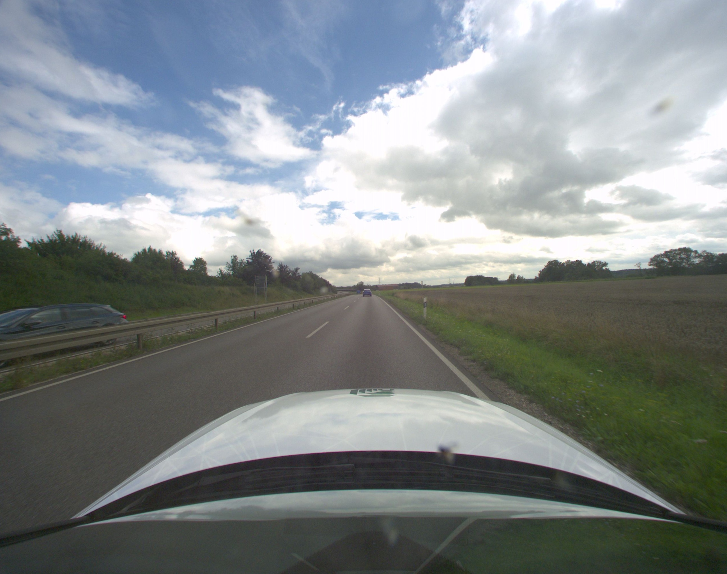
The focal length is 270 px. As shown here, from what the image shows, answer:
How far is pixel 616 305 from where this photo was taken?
12.5m

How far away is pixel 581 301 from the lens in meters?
15.3

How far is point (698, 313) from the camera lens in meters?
9.39

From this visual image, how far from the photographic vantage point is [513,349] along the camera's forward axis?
6134 mm

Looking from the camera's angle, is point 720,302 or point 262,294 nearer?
point 720,302

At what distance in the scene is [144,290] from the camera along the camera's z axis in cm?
3229

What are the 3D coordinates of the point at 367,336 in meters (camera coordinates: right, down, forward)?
(-0.03, 1.58, 8.53)

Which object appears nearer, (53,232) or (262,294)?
(53,232)

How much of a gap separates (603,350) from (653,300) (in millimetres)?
12165

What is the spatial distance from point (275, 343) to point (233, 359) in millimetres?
1777

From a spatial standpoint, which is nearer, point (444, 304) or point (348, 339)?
point (348, 339)

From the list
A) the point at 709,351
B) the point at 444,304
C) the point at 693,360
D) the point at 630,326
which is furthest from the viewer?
the point at 444,304

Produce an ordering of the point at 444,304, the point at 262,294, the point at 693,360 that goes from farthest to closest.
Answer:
the point at 262,294, the point at 444,304, the point at 693,360

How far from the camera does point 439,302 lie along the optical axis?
2300 centimetres

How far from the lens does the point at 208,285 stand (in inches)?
1981

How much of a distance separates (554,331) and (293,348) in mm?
7606

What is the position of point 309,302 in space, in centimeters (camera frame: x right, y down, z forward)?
(-687, 197, 3160)

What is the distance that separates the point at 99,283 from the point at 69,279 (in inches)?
87.5

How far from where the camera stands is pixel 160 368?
5.64 metres

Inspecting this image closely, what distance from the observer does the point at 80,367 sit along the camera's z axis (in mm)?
5953

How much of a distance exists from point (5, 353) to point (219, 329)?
6.79 meters

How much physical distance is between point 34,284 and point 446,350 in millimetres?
34115

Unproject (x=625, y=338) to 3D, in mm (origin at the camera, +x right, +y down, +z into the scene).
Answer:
(5892, 1196, 6226)
